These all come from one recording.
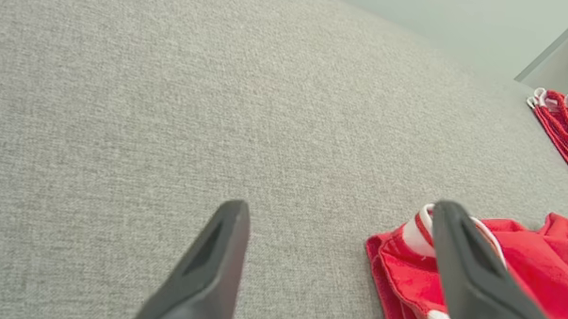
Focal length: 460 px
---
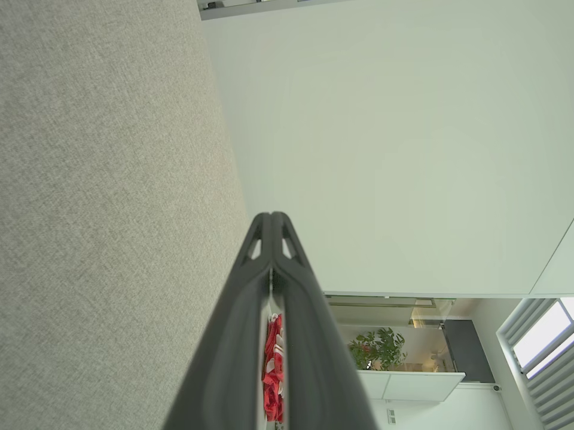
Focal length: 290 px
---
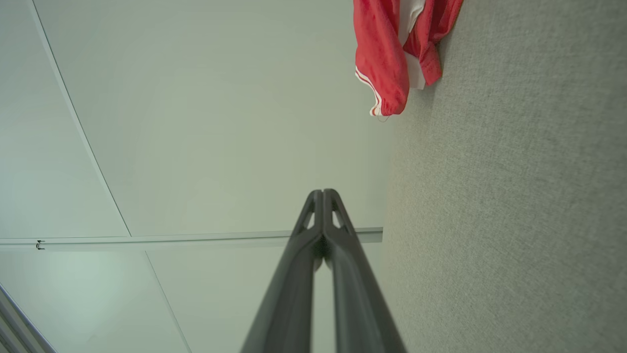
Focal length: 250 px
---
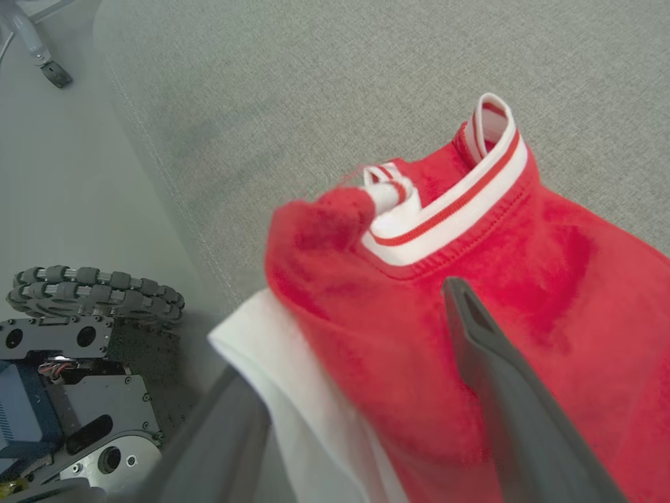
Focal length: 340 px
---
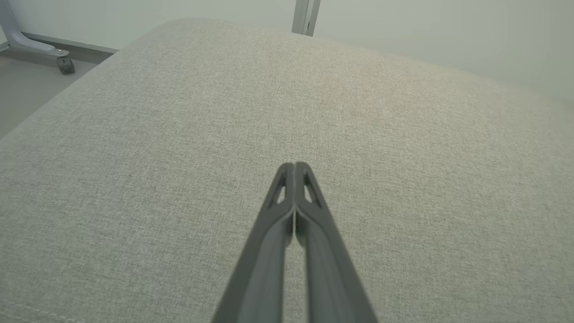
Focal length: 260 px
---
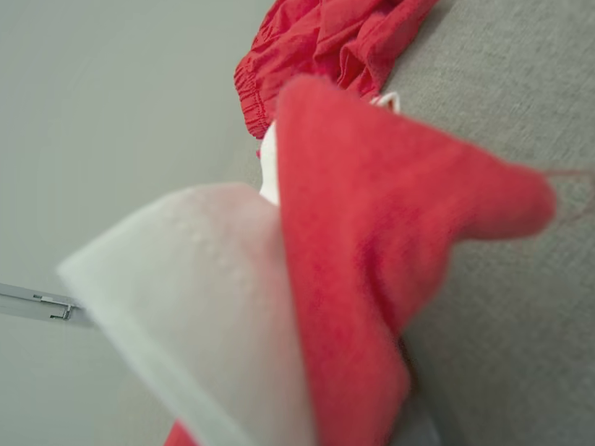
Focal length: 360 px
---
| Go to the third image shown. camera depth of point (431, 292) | 25 centimetres. |
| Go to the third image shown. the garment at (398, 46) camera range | 21 centimetres. |
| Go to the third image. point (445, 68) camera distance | 20 centimetres. |
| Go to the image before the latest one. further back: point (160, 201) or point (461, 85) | Point (461, 85). |
